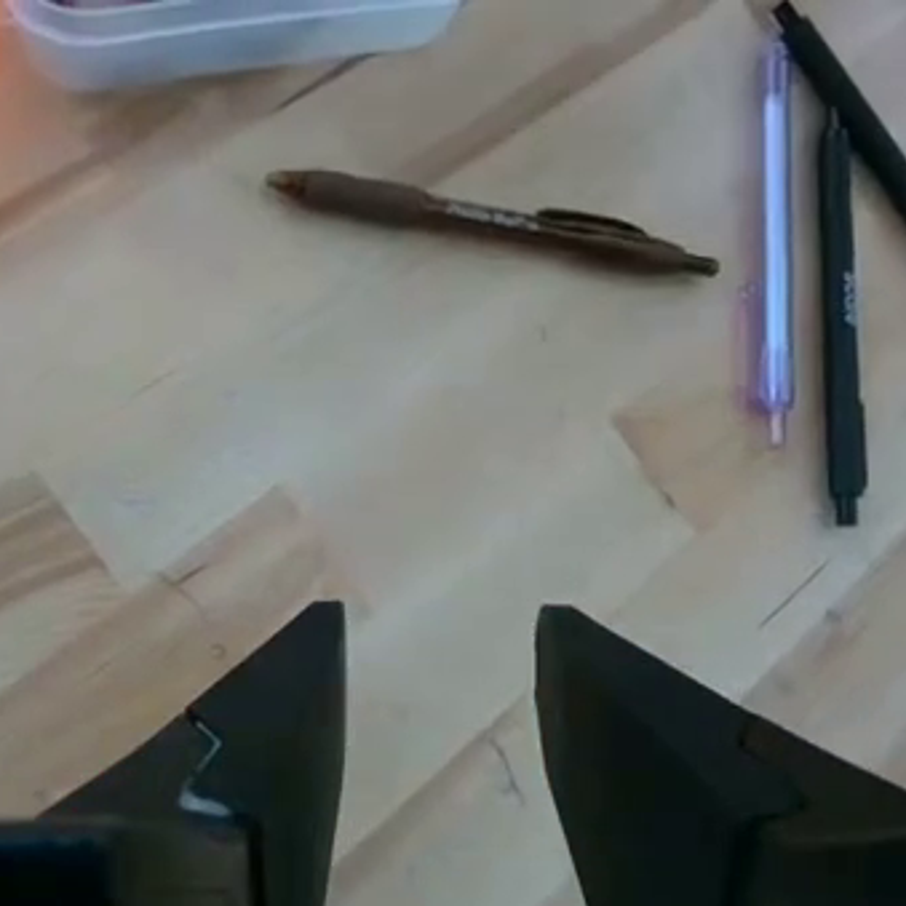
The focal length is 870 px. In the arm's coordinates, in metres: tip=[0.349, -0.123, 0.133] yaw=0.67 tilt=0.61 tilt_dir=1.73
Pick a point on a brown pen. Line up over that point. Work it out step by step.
Brown pen: at (490, 220)
Spot straight below the gripper: (247, 640)
Offset right in the image ≈ 0.071 m
Offset up in the image ≈ 0.126 m
Image right, in the arm's axes = (cos(yaw), sin(yaw)) = (cos(0.67), sin(0.67)) = (0.784, 0.621)
Image up, in the arm's axes = (-sin(yaw), cos(yaw)) = (-0.621, 0.784)
Move = offset right · image right + offset up · image up = 0.071 · (0.784, 0.621) + 0.126 · (-0.621, 0.784) = (-0.023, 0.143) m
New position = tip + move = (0.349, -0.123) + (-0.023, 0.143) = (0.326, 0.020) m
Distance to move = √((-0.023)² + 0.143²) = 0.145 m
Lined up before the move (within 0.02 m)? 0.145 ≥ 0.02, so no
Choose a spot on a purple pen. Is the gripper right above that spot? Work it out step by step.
Purple pen: at (773, 241)
Spot straight below the gripper: (247, 640)
Offset right in the image ≈ 0.170 m
Offset up in the image ≈ 0.131 m
Image right, in the arm's axes = (cos(yaw), sin(yaw)) = (cos(0.67), sin(0.67)) = (0.784, 0.621)
Image up, in the arm's axes = (-sin(yaw), cos(yaw)) = (-0.621, 0.784)
Move = offset right · image right + offset up · image up = 0.170 · (0.784, 0.621) + 0.131 · (-0.621, 0.784) = (0.052, 0.208) m
New position = tip + move = (0.349, -0.123) + (0.052, 0.208) = (0.401, 0.085) m
Distance to move = √(0.052² + 0.208²) = 0.214 m
Lined up (within 0.02 m)? 0.214 ≥ 0.02, so no
